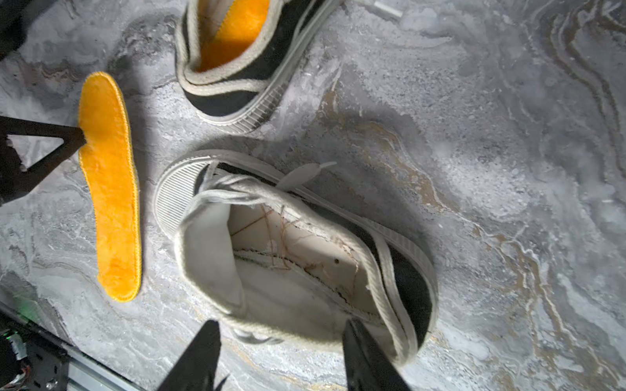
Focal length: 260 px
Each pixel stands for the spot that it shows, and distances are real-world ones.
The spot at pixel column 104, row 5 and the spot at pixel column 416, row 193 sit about 14.6 inches from each other.
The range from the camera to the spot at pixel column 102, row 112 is 10.0 inches.
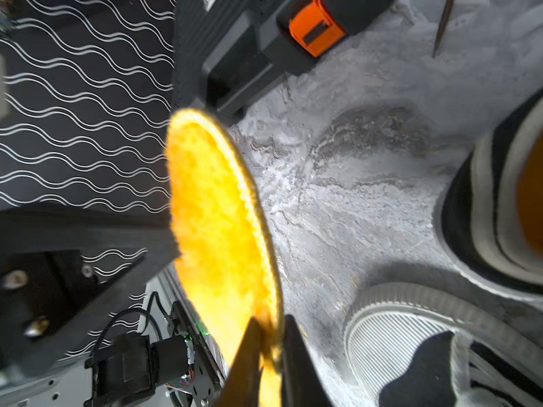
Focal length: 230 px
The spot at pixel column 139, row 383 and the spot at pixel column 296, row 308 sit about 11.1 inches from each other.
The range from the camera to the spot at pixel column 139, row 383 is 13.7 inches.
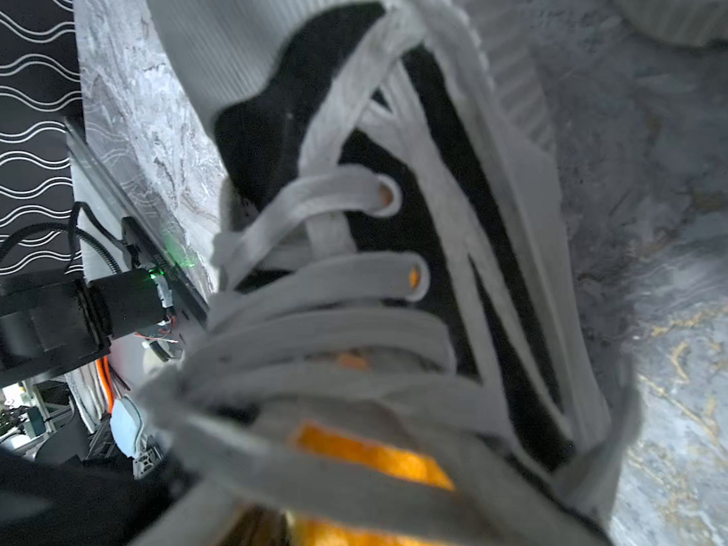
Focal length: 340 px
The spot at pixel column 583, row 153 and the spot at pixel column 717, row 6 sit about 1.8 inches from each other.
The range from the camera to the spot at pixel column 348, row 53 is 2.6 inches.
